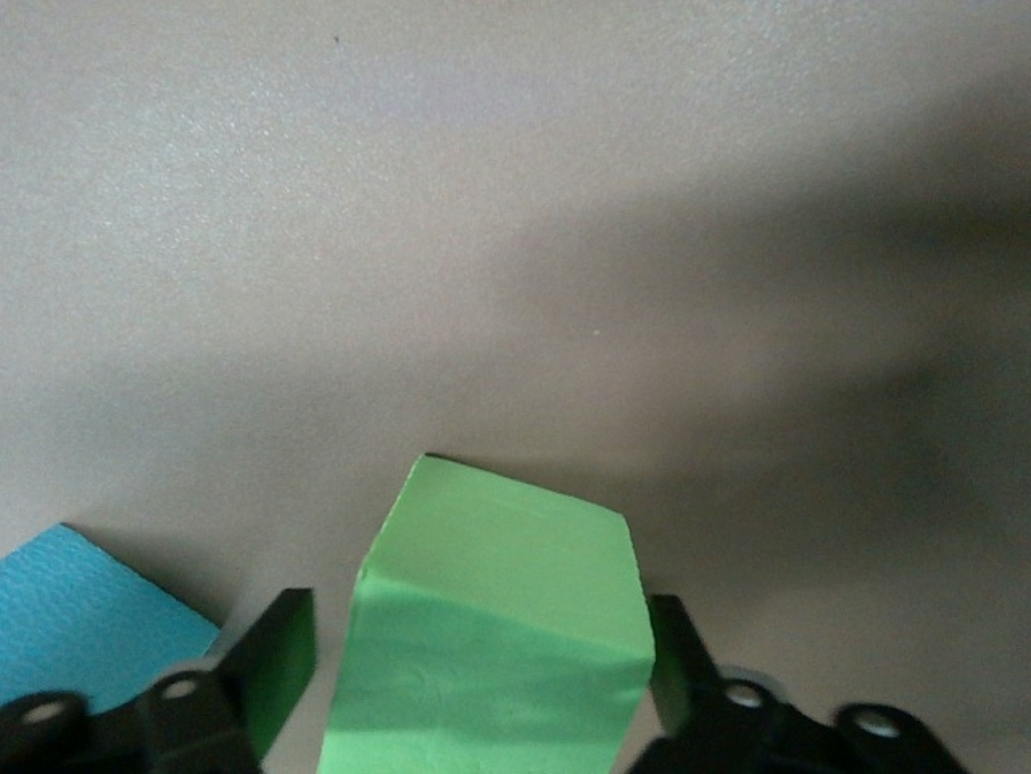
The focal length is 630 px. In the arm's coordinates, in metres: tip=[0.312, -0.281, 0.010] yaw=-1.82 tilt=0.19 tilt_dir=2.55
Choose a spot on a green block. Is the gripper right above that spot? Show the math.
Green block: at (500, 621)
Going straight down, the gripper lands at: (481, 630)
Offset right in the picture ≈ 0.009 m
Offset up in the picture ≈ 0.033 m
Picture right, in the arm's axes = (cos(yaw), sin(yaw)) = (cos(-1.82), sin(-1.82)) = (-0.247, -0.969)
Picture up, in the arm's axes = (-sin(yaw), cos(yaw)) = (0.969, -0.247)
Move = offset right × picture right + offset up × picture up = 0.009 × (-0.247, -0.969) + 0.033 × (0.969, -0.247) = (0.030, -0.017) m
Goal = tip + move = (0.312, -0.281) + (0.030, -0.017) = (0.342, -0.298) m
Length of the move = √(0.030² + (-0.017)²) = 0.034 m
Lined up (within 0.02 m)? 0.034 ≥ 0.02, so no
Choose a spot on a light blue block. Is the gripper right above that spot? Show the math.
Light blue block: at (81, 621)
Going straight down, the gripper lands at: (481, 630)
Offset right in the picture ≈ -0.106 m
Offset up in the picture ≈ 0.004 m
Picture right, in the arm's axes = (cos(yaw), sin(yaw)) = (cos(-1.82), sin(-1.82)) = (-0.247, -0.969)
Picture up, in the arm's axes = (-sin(yaw), cos(yaw)) = (0.969, -0.247)
Move = offset right × picture right + offset up × picture up = -0.106 × (-0.247, -0.969) + 0.004 × (0.969, -0.247) = (0.030, 0.102) m
Goal = tip + move = (0.312, -0.281) + (0.030, 0.102) = (0.342, -0.179) m
Length of the move = √(0.030² + 0.102²) = 0.106 m
Lined up (within 0.02 m)? 0.106 ≥ 0.02, so no
